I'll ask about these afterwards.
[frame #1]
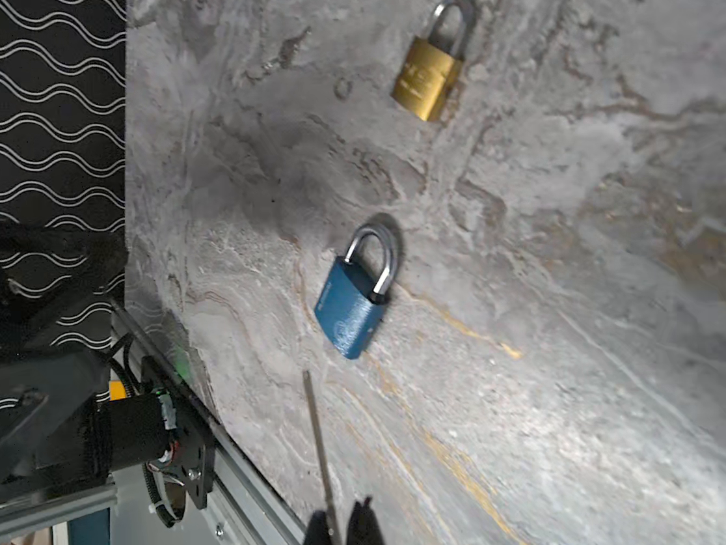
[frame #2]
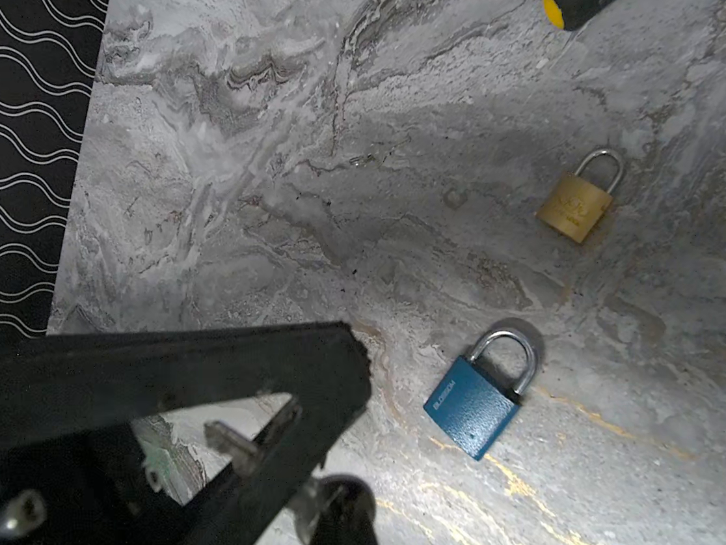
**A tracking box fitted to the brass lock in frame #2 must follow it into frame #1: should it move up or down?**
up

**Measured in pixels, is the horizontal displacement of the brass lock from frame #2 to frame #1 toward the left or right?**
left

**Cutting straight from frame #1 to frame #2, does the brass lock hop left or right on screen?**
right

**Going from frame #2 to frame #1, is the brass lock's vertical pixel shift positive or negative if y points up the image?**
positive

